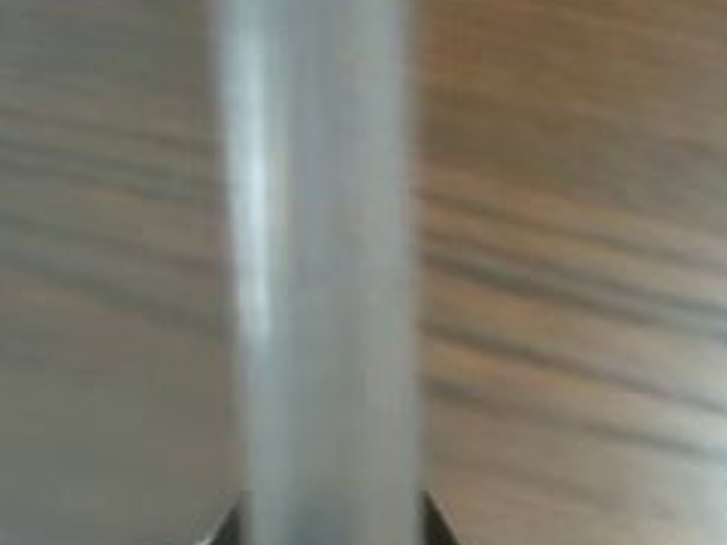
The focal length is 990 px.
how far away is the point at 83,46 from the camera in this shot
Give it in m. Approximately 0.151 metres.
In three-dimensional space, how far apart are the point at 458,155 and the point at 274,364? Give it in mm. Approximately 55 millimetres.
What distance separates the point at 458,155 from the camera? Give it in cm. Approximately 14.1 centimetres.
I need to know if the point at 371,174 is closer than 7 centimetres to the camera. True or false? False.
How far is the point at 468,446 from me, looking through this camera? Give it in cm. Approximately 16.4 centimetres.
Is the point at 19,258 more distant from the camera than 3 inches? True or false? True.
